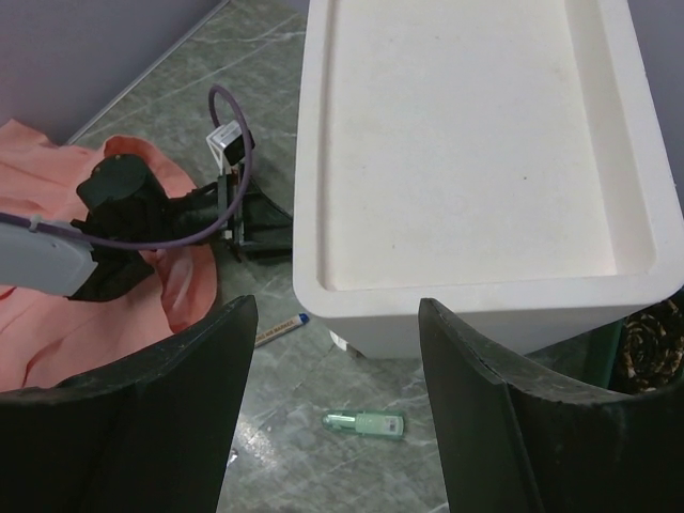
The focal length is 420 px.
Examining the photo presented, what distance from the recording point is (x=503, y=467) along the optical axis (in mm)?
66

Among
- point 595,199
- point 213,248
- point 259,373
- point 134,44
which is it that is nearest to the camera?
point 595,199

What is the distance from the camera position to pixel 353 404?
45.4 centimetres

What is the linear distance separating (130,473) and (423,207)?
21.4 cm

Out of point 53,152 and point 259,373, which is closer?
point 259,373

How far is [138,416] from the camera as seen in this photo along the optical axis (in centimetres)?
6.9

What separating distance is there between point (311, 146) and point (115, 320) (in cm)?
35.5

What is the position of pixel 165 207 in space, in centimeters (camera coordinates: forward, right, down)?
(43.0, -19.0, -4.8)

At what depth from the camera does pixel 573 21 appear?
269mm

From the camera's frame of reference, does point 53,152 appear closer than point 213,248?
No

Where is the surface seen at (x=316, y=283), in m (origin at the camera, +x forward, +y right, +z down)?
(0.236, -0.019, 0.016)

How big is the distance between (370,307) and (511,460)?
16.4cm

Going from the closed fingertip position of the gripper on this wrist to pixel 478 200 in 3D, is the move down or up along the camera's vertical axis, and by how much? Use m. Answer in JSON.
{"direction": "up", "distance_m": 0.051}

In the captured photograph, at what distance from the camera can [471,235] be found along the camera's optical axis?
246 mm

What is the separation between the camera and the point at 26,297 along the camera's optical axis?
0.506 meters

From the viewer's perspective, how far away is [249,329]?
140mm

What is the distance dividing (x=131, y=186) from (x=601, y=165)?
1.240 ft

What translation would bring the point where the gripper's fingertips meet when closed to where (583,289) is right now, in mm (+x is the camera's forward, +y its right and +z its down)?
(55, 119, -1)

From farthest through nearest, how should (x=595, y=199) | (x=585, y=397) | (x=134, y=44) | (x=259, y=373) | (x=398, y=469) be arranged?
(x=134, y=44) > (x=259, y=373) > (x=398, y=469) > (x=595, y=199) > (x=585, y=397)

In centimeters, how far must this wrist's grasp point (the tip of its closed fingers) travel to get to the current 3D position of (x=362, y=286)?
9.6

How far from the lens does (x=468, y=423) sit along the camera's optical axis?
85 mm

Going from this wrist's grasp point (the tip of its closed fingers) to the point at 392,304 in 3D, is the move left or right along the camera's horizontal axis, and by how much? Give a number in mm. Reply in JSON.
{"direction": "right", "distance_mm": 28}

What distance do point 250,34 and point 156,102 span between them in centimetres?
17.8

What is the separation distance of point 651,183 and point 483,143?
0.093 metres

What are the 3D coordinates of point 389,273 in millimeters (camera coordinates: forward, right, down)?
(245, 23, 11)

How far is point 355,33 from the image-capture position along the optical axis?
306 mm

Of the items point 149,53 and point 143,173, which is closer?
point 143,173
